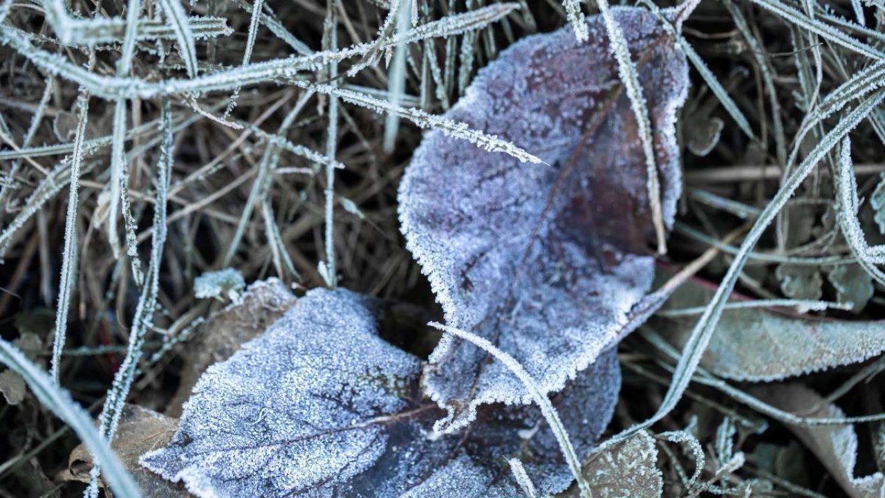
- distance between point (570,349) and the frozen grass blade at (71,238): 9 cm.
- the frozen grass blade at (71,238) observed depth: 18 cm.
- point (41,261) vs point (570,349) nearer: Point (570,349).
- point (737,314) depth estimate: 21 cm.
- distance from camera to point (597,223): 20 cm.
